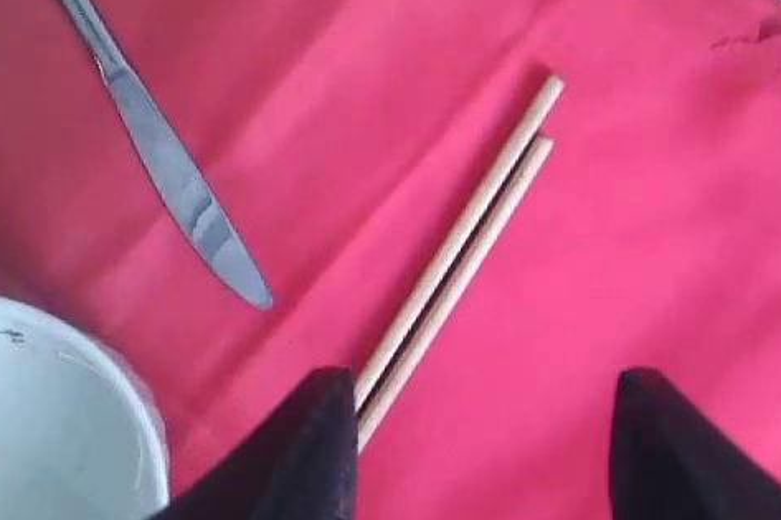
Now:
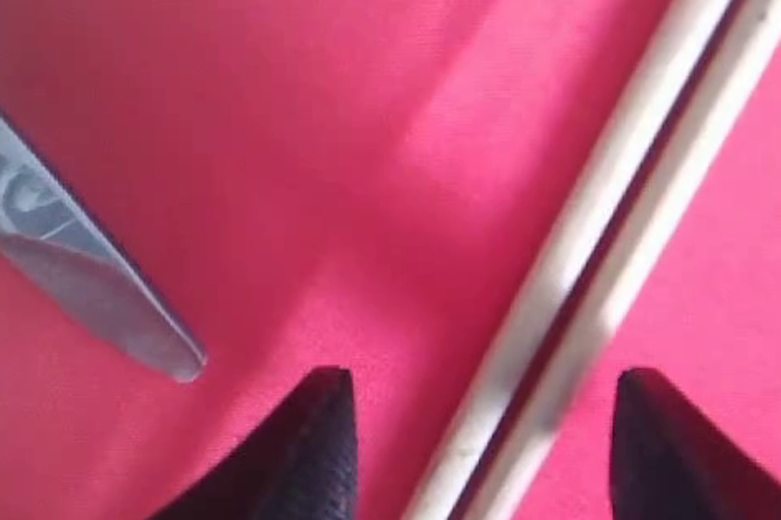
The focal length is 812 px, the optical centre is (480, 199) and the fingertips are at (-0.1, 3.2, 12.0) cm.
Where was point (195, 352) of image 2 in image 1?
[268, 295]
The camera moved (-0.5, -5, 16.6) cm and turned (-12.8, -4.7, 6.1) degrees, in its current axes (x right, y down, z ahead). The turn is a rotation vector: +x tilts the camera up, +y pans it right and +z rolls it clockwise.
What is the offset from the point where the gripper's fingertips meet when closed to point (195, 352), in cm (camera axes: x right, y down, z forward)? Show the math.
Match in image 1: (268, 295)
Lens distortion: small
With the camera's turn undone = (268, 295) rotated by (12.8, 4.7, -6.1) degrees = (340, 131)
Shift in y = 131 - 352 = -221 px
Pixels from centre = 131 - 199 = -68 px
Depth = (focal length × move down - pixels from centre × move ahead) / shift = (812 × (-5) - (-68) × 16.6) / (-221) = (-4060 - (-1128.8)) / (-221) = -2931.2 / (-221) = 13.3 cm
Right of the camera = (x - centre x) × depth / focal length = (195 - 480) × 13.3 / 812 = -4.7 cm
Down from the camera = (y - centre y) × depth / focal length = (352 - 199) × 13.3 / 812 = 2.5 cm
From the fingertips = (right, down, depth) - fingertips = (-4.7, 2.5, 13.3) - (-0.1, 3.2, 12.0) = (-4.6, -0.7, 1.3) cm
Between the fingers? no
